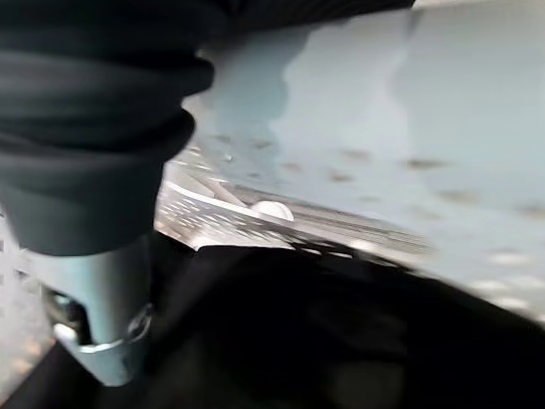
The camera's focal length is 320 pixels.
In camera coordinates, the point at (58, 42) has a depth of 7.6 cm.
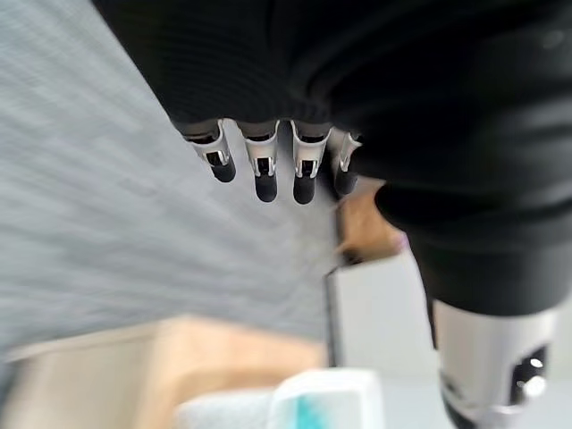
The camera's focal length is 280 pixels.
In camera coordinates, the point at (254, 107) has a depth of 7.1 cm.
